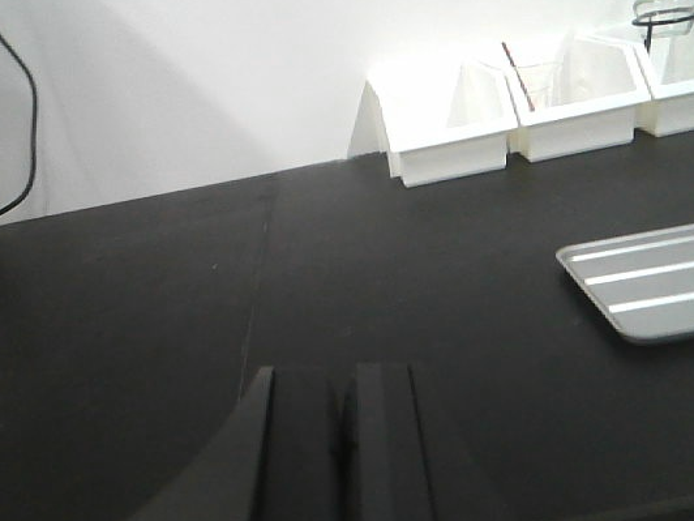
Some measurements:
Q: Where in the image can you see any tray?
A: 682,274
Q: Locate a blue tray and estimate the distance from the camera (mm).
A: Can't see any blue tray
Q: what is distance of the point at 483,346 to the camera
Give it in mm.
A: 458mm
